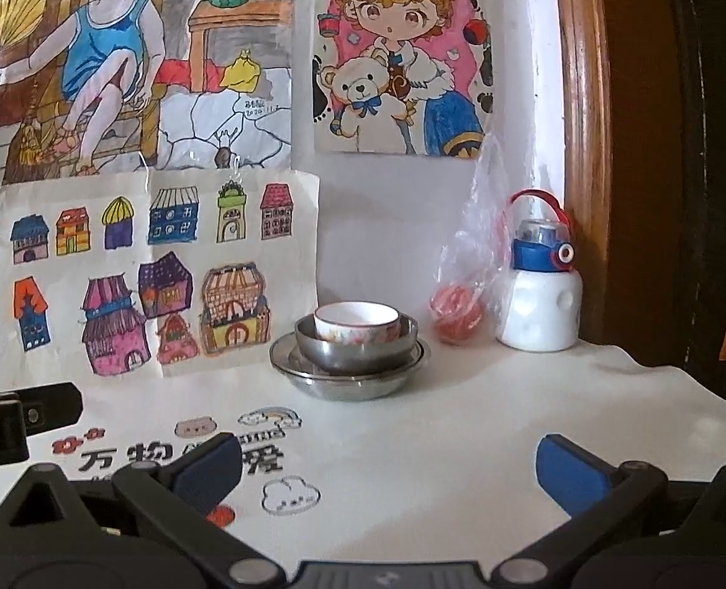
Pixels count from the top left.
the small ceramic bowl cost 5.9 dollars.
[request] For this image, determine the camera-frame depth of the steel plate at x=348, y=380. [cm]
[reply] 41 cm
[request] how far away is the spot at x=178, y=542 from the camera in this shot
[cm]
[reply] 6 cm
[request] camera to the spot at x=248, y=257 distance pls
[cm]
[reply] 51 cm
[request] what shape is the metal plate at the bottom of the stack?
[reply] round
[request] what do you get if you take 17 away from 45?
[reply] 28
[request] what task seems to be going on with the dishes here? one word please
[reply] stacking
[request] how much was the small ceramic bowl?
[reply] the small ceramic bowl cost 5.9 dollars.
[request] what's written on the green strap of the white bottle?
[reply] the strap on the white bottle is red, not green, and no writing can be made out on it.
